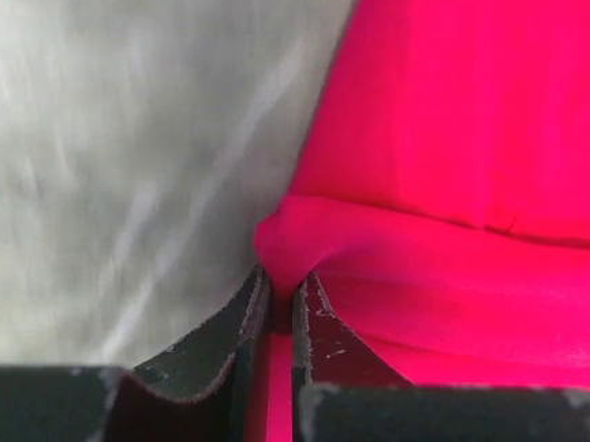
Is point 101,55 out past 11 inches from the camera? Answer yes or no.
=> no
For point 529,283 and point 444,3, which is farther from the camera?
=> point 529,283
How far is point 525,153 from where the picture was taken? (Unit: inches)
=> around 5.6 inches
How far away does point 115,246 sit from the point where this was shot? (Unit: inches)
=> around 5.5 inches
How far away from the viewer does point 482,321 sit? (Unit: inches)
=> around 6.7 inches
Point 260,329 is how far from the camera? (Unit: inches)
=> around 3.9 inches
